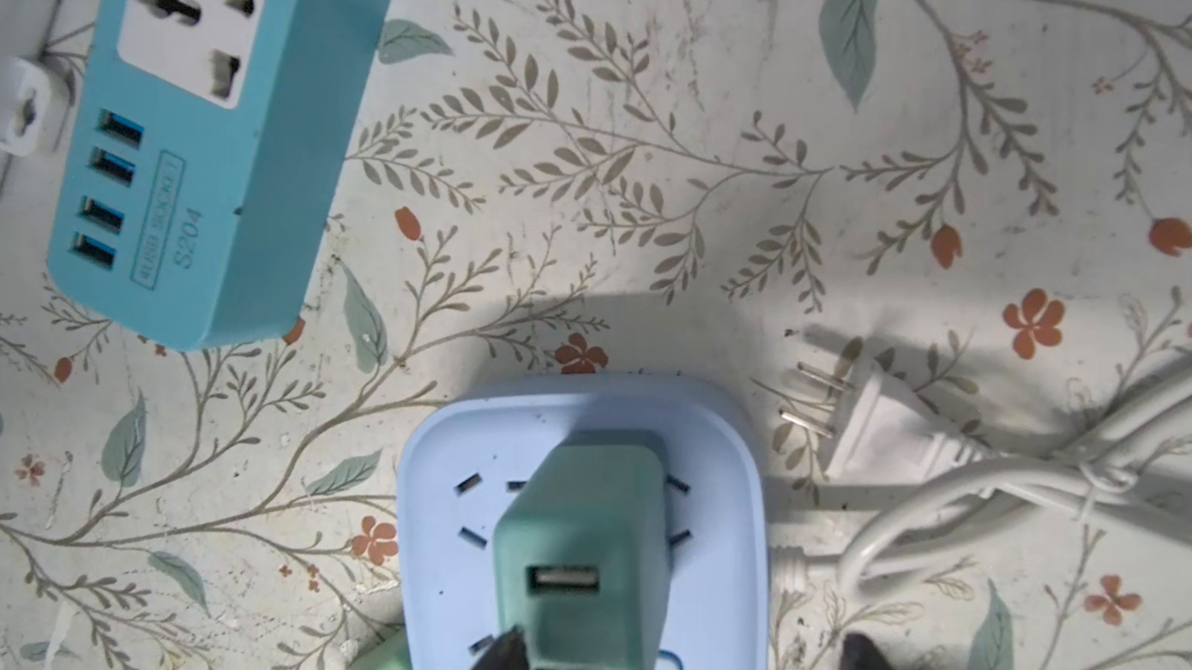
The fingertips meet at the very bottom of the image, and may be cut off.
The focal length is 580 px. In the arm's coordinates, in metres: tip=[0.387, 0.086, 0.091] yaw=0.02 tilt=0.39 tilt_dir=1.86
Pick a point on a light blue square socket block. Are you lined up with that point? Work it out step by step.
Light blue square socket block: pixel (493, 437)
Where the gripper would land: (698, 532)
Offset right in the image ≈ -0.052 m
Offset up in the image ≈ 0.022 m
Image right, in the arm's axes = (cos(yaw), sin(yaw)) = (cos(0.02), sin(0.02)) = (1.000, 0.020)
Image up, in the arm's axes = (-sin(yaw), cos(yaw)) = (-0.020, 1.000)
Move = offset right × image right + offset up × image up = -0.052 × (1.000, 0.020) + 0.022 × (-0.020, 1.000) = (-0.052, 0.021) m
Goal = tip + move = (0.387, 0.086) + (-0.052, 0.021) = (0.335, 0.107) m
Distance to move = √((-0.052)² + 0.021²) = 0.056 m
Lined up (within 0.02 m)? 0.056 ≥ 0.02, so no
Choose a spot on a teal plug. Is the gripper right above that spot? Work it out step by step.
Teal plug: pixel (579, 540)
Where the gripper would land: (698, 532)
Offset right in the image ≈ -0.018 m
Offset up in the image ≈ 0.017 m
Image right, in the arm's axes = (cos(yaw), sin(yaw)) = (cos(0.02), sin(0.02)) = (1.000, 0.020)
Image up, in the arm's axes = (-sin(yaw), cos(yaw)) = (-0.020, 1.000)
Move = offset right × image right + offset up × image up = -0.018 × (1.000, 0.020) + 0.017 × (-0.020, 1.000) = (-0.018, 0.017) m
Goal = tip + move = (0.387, 0.086) + (-0.018, 0.017) = (0.369, 0.103) m
Distance to move = √((-0.018)² + 0.017²) = 0.025 m
Lined up (within 0.02 m)? 0.025 ≥ 0.02, so no
